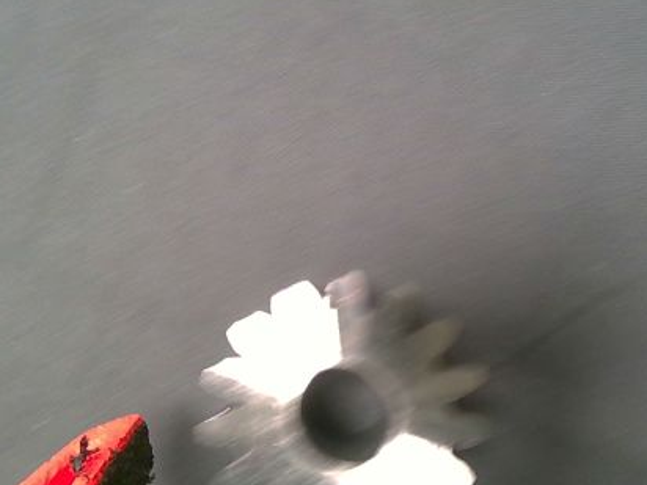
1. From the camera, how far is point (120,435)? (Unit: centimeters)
About 8.8 cm
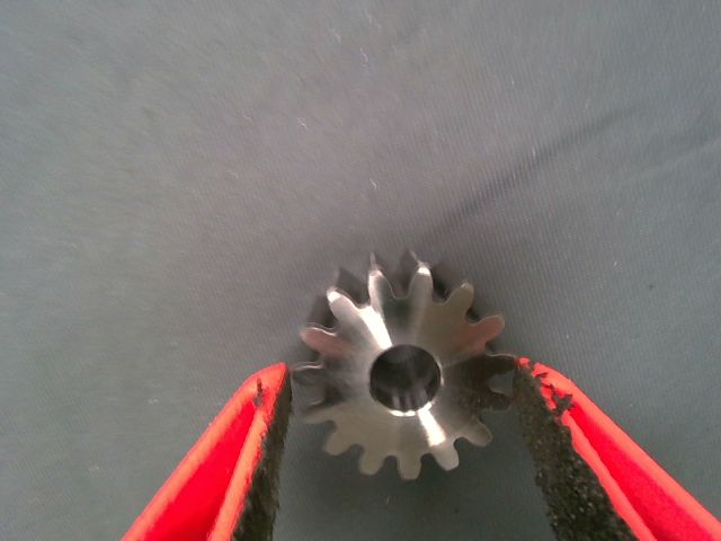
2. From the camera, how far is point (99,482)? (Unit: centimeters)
About 12.7 cm
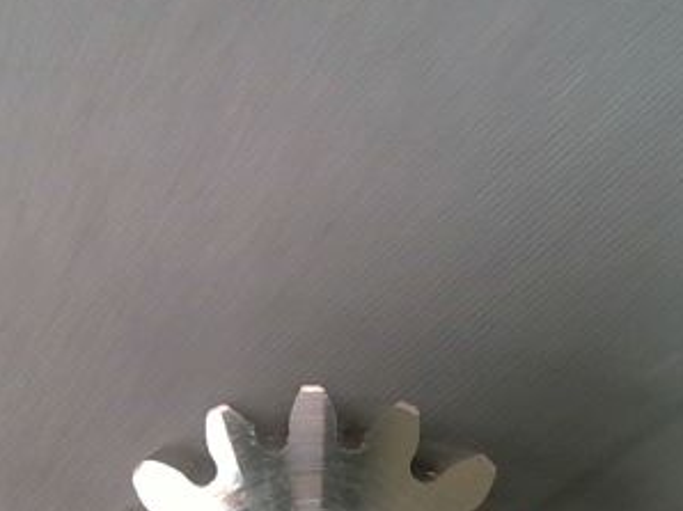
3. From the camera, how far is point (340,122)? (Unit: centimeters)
About 10.5 cm
